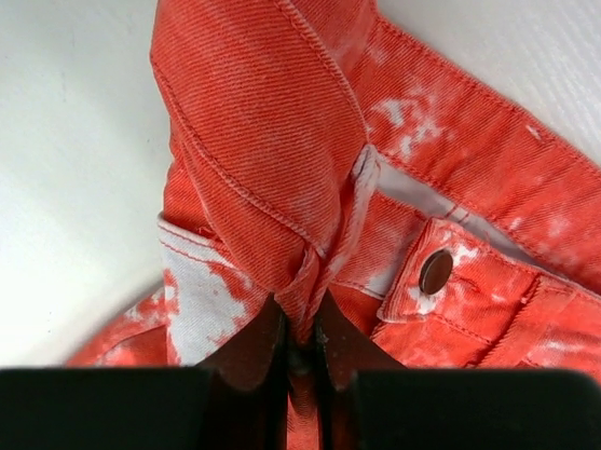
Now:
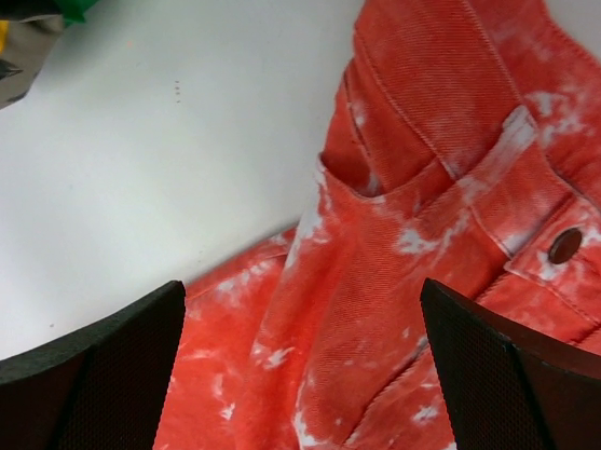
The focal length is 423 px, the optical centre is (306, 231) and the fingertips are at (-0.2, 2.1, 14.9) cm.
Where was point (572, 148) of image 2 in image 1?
[435, 156]
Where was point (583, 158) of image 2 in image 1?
[449, 165]
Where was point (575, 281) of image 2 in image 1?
[458, 303]
